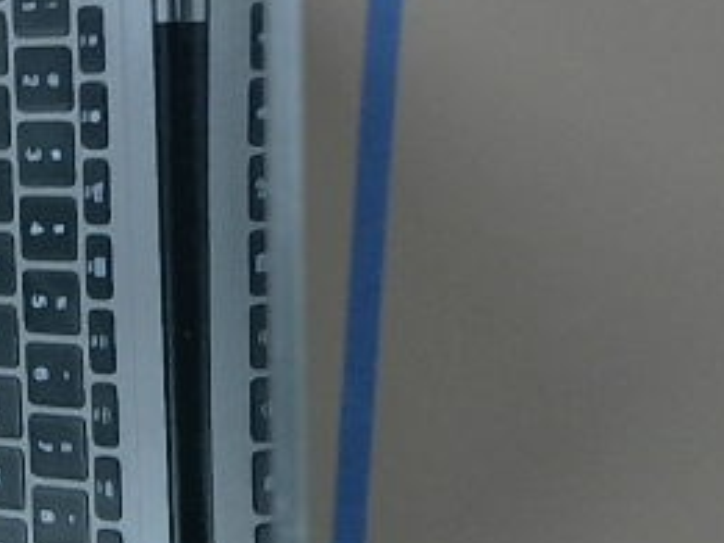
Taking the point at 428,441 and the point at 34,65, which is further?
the point at 428,441

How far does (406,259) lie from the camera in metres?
0.391

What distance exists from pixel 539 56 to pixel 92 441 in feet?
0.560

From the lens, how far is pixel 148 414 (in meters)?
0.308

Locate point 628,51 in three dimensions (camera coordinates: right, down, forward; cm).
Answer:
(7.7, -6.4, 38.3)

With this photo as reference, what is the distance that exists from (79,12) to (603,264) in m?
0.176

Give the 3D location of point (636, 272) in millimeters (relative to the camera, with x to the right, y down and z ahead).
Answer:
(79, 0, 393)

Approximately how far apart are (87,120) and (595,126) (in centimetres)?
15.7

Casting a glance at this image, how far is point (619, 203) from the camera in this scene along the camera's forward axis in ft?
1.279

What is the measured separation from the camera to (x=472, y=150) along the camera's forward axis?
1.267 feet

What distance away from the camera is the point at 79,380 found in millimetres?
316

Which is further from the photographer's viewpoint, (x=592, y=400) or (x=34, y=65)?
(x=592, y=400)

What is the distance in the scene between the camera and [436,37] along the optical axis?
38.1cm

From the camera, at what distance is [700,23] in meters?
0.382

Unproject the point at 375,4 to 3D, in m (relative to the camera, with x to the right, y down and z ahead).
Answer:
(0.004, -0.079, 0.378)

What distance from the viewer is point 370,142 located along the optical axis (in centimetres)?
38.5

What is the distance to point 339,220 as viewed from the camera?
1.274 feet

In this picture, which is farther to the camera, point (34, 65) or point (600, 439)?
point (600, 439)

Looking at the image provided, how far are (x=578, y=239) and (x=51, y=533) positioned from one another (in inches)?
6.81

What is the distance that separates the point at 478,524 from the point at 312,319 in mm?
79
